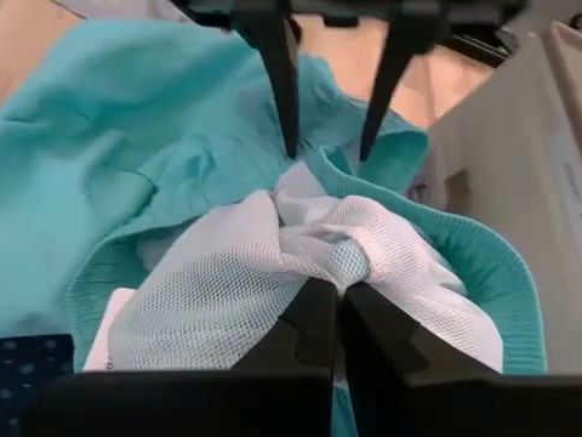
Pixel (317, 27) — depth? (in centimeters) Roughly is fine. Roughly 51 cm
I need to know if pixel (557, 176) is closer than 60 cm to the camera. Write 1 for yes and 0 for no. 1
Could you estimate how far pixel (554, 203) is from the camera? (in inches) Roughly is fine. Roughly 9 in
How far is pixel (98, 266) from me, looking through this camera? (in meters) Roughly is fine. Roughly 0.24 m
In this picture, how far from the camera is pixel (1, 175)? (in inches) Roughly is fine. Roughly 10 in
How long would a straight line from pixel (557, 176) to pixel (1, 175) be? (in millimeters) Roughly 340 mm
